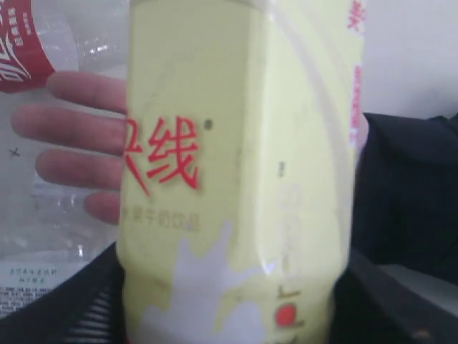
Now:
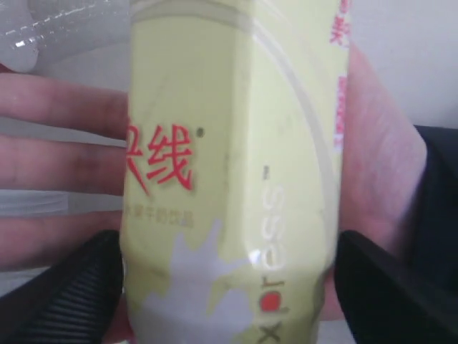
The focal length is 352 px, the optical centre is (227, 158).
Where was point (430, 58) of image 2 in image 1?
[385, 79]
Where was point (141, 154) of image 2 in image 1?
moved
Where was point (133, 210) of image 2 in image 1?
moved
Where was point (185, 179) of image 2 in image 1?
moved
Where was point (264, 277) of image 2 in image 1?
moved
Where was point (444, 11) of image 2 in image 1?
[395, 44]
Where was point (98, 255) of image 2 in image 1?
on the gripper
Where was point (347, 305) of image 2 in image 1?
on the gripper
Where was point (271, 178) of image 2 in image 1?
moved
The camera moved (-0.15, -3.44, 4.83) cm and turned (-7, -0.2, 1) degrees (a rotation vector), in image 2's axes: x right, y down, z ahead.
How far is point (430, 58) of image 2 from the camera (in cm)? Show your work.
In image 1: (385, 79)
Lens distortion: small
Without the rotation = (385, 79) rotated by (7, 0.2, -1) degrees = (390, 29)
Parallax in x = 390 - 430 = -40 px
Pixels from centre = 390 - 227 = 163 px
Depth = (focal length * move right - pixels from centre * move ahead) / parallax = (352 * (-0.15) - 163 * 4.83) / (-40) = (-52.8 - 787.29) / (-40) = -840.09 / (-40) = 21.0 cm
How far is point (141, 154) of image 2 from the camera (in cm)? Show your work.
In image 1: it moved, so can't triangulate
Depth: about 8.6 cm
